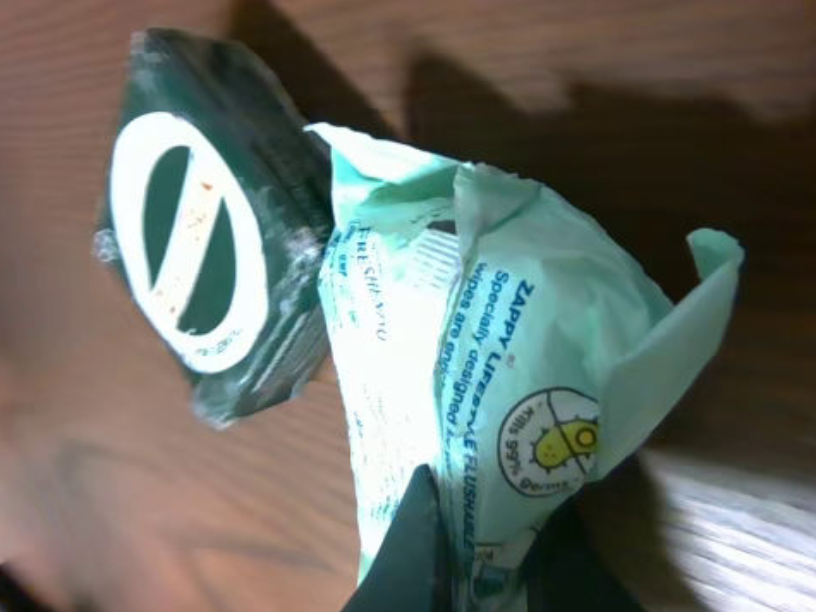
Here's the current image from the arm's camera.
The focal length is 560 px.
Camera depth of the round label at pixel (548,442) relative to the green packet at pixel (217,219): closer.
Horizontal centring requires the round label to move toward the left.
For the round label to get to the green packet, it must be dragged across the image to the left.
